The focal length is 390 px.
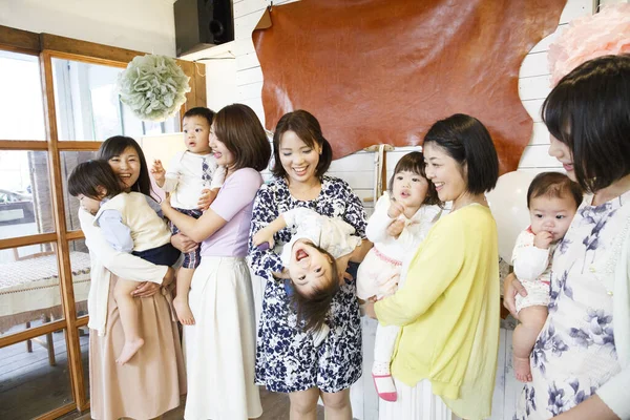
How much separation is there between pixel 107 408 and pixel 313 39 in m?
2.14

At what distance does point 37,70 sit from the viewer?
229 cm

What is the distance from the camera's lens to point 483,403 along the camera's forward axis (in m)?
1.15

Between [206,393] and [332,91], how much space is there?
1629mm

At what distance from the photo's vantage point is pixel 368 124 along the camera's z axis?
205 centimetres

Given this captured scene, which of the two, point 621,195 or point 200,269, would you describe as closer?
point 621,195

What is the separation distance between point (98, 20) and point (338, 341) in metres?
2.77

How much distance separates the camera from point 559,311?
2.90ft

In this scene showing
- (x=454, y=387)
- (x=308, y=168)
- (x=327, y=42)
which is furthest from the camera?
(x=327, y=42)

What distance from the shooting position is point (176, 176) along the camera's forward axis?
192 centimetres

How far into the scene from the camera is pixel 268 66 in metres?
2.40

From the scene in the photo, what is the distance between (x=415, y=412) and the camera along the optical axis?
1.20 metres

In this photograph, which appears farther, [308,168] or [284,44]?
[284,44]

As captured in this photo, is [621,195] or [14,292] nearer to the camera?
[621,195]

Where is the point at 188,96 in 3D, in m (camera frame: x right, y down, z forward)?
(-0.99, -0.90, 3.07)

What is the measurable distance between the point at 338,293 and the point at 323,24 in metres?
1.48

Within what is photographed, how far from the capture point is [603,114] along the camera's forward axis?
695 millimetres

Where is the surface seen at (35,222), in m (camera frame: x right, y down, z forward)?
(-1.67, 0.07, 2.33)

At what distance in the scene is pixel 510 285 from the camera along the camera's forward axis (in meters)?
1.26

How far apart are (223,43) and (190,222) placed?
1974 mm

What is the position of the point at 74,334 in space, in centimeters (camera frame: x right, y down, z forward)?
(-148, 77, 240)

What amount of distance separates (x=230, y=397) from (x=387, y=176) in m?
1.28

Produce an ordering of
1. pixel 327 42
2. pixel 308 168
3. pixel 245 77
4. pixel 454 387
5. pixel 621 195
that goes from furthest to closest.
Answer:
pixel 245 77 > pixel 327 42 > pixel 308 168 > pixel 454 387 > pixel 621 195
